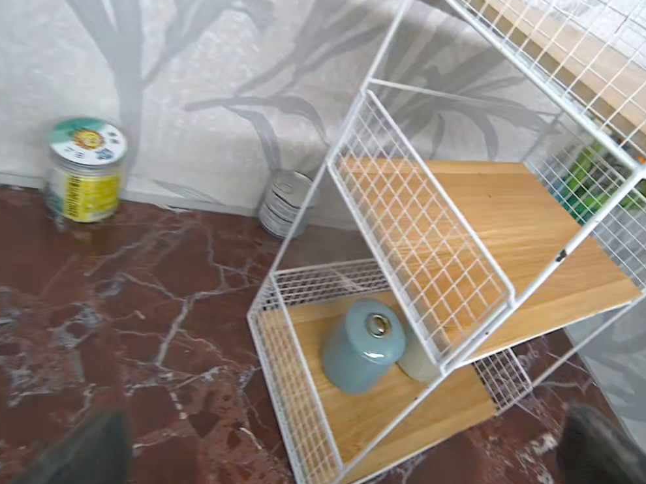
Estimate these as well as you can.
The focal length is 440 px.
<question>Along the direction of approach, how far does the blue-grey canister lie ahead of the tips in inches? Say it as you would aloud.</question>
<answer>Eleven inches.</answer>
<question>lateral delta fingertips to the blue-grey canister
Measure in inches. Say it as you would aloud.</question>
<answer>One inch right.</answer>
